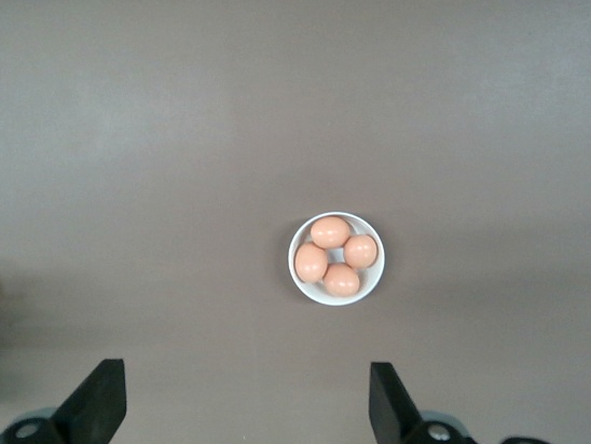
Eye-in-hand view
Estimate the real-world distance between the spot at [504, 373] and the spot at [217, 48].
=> 0.589 metres
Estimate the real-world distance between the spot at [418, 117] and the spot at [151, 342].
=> 0.486 metres
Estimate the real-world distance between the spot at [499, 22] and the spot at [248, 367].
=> 0.565 metres
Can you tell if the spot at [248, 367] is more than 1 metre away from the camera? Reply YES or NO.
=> NO
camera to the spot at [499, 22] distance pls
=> 0.519 metres
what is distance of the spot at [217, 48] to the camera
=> 0.533 metres
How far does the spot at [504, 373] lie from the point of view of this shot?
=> 0.591 metres
